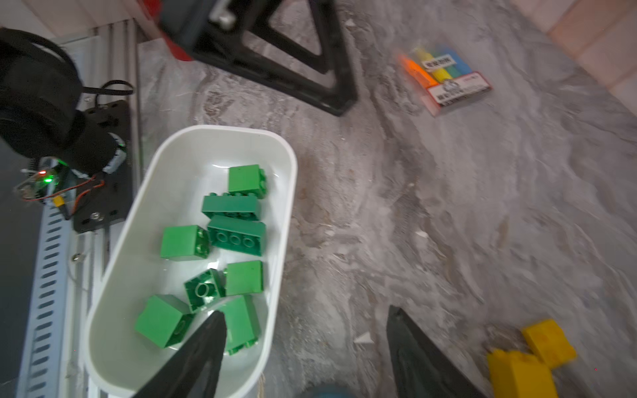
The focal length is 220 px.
<question>Suppose the yellow lego at (547,342) got nudged directly toward the square green brick at (184,242). Would it move to the right or left in the image?</question>
<answer>left</answer>
<question>Suppose a robot must pull the white tub at (193,159), not push it, so it ends up further off-centre in the image. Which side of the white tub at (193,159) should the gripper hold, left or right?</question>
<answer>left</answer>
<question>To bring the square green brick at (184,242) into the middle of the view after focusing on the yellow lego at (547,342), should I tell the operator to pan right or left?</question>
<answer>left</answer>
